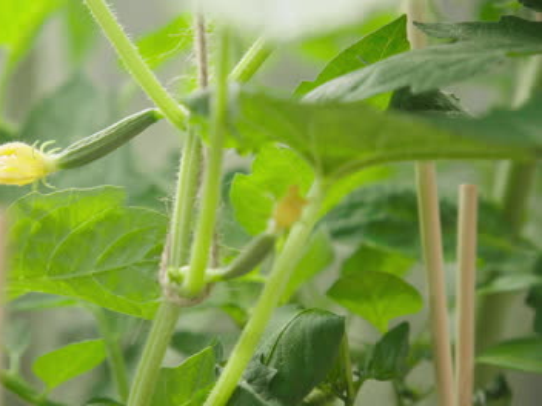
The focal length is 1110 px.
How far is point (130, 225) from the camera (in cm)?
45.3
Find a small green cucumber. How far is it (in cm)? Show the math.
Location: (107, 140)
Edge pixels: (57, 165), (159, 113)
Size in pixels = √((159 - 57)² + (165 - 113)²) = 114 px
Physical size ≈ 4.5 cm
Depth = focal length · physical size / size in pixels = 1110 · 4.5 / 114 = 43.8 cm
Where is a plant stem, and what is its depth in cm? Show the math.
Location: (210, 179)
Edge pixels: (194, 296), (225, 31)
Size in pixels = √((225 - 194)² + (296 - 31)²) = 267 px
Physical size ≈ 9.1 cm
Depth = focal length · physical size / size in pixels = 1110 · 9.1 / 267 = 37.8 cm
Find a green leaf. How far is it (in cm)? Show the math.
Location: (359, 136)
Edge pixels: (233, 120), (538, 154)
Size in pixels = √((538 - 233)² + (154 - 120)²) = 307 px
Physical size ≈ 9.9 cm
Depth = focal length · physical size / size in pixels = 1110 · 9.9 / 307 = 35.8 cm
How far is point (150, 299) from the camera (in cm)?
45.6
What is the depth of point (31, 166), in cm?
43.4
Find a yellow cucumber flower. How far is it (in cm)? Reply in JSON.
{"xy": [19, 163], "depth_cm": 43.4}
